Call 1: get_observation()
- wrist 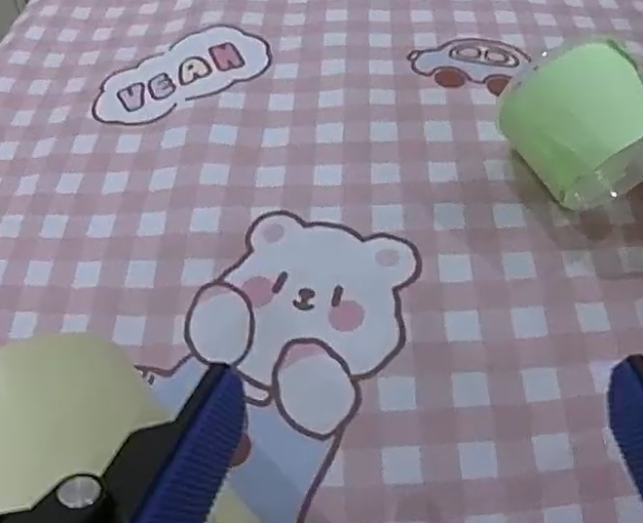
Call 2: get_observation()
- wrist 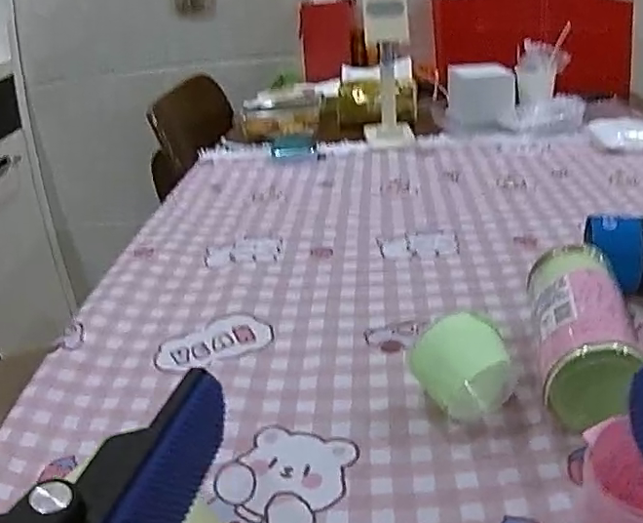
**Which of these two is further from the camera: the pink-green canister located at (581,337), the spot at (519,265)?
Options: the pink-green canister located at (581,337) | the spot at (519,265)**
the spot at (519,265)

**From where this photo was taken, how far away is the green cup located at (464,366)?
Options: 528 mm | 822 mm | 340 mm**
340 mm

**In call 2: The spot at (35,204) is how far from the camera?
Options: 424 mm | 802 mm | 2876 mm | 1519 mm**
1519 mm

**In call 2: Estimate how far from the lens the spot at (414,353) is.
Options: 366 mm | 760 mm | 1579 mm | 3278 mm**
366 mm

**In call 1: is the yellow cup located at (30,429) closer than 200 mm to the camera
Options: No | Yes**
Yes

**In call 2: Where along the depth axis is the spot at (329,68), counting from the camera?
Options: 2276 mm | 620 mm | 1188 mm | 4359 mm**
1188 mm

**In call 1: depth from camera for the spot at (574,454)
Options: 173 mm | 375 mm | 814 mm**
173 mm

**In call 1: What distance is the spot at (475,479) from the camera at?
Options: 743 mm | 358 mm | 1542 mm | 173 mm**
173 mm

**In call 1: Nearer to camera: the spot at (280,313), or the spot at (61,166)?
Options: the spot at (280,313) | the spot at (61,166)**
the spot at (280,313)

